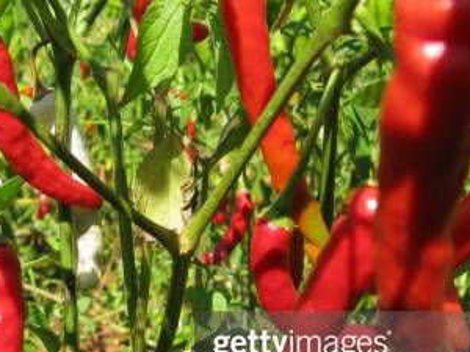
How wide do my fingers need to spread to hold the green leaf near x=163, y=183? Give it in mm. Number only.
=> 19
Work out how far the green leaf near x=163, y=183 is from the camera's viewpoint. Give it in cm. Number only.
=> 52.7
